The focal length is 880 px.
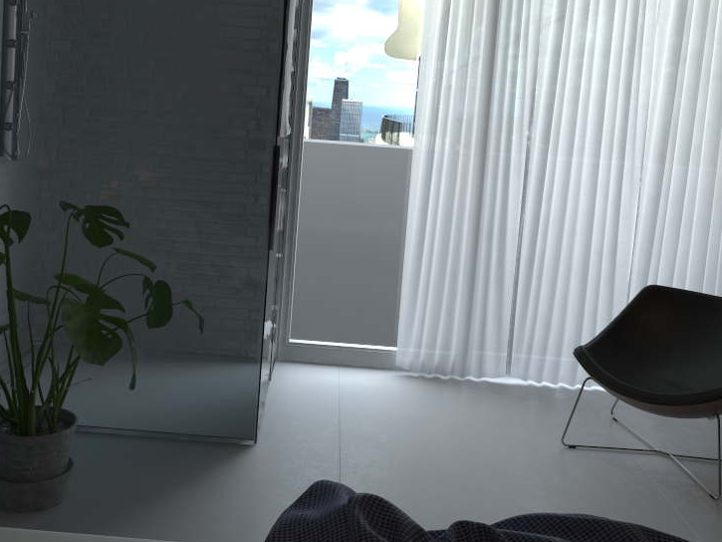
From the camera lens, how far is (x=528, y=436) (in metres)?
4.20

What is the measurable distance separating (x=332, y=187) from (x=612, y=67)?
5.35 ft

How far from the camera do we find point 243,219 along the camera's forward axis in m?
3.62

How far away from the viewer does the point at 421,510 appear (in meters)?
3.36

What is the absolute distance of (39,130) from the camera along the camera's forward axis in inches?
138

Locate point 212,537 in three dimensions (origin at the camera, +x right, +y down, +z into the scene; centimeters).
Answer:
(-50, 89, 302)

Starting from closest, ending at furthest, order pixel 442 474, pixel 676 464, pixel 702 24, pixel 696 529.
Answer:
pixel 696 529
pixel 442 474
pixel 676 464
pixel 702 24

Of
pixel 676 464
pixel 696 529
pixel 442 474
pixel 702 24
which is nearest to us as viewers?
pixel 696 529

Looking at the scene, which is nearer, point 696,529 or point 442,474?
point 696,529

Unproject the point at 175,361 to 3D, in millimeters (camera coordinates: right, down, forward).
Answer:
(-782, 379, 3724)

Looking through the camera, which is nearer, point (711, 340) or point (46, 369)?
point (46, 369)

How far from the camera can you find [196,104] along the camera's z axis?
3516 millimetres

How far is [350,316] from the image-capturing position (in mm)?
5001

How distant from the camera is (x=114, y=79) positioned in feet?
11.4

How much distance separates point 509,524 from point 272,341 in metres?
2.69

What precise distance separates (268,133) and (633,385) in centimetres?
200

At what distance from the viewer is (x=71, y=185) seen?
11.7ft

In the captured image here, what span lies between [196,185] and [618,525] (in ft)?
7.31

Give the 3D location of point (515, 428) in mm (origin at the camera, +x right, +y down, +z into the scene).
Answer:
(720, 734, 4280)

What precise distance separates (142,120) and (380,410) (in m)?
1.82

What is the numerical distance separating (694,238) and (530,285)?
36.5 inches

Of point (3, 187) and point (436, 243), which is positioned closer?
point (3, 187)

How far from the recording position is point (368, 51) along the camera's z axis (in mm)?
4714
